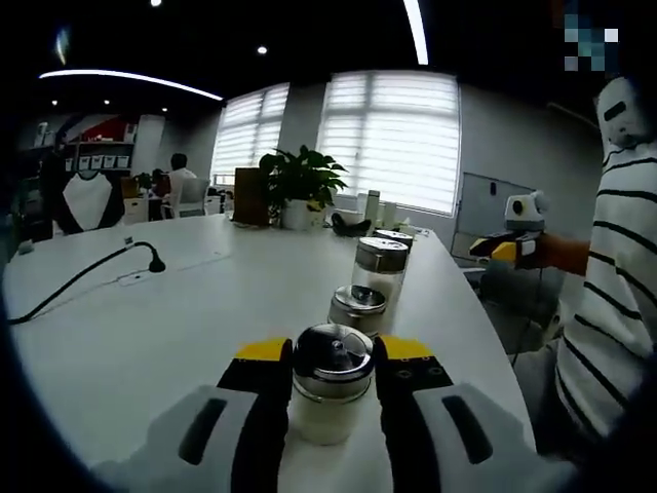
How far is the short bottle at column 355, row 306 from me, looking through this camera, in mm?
151 mm

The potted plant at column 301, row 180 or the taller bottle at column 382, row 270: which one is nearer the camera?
the taller bottle

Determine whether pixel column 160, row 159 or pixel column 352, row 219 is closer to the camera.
pixel column 352, row 219

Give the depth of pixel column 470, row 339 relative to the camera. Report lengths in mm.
243 mm

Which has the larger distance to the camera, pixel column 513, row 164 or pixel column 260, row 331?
pixel column 513, row 164

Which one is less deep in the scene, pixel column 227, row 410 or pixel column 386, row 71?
pixel column 227, row 410

